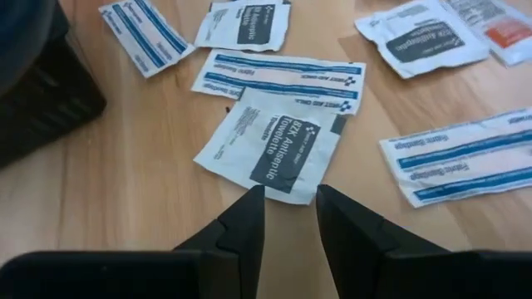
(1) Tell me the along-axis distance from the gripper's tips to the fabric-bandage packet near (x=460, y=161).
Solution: about 1.3 centimeters
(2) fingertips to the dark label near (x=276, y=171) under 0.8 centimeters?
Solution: no
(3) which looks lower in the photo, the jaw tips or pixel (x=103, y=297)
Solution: pixel (x=103, y=297)
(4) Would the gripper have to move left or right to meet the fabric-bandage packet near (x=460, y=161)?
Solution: right
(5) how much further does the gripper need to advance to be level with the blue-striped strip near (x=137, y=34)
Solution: about 10.2 centimeters
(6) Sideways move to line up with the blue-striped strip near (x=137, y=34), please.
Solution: 9.9 centimeters left
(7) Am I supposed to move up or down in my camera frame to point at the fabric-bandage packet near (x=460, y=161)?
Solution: up
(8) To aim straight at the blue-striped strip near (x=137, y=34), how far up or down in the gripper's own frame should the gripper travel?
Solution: 6.9 centimeters up
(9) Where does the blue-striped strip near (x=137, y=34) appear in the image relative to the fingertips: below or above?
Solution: above
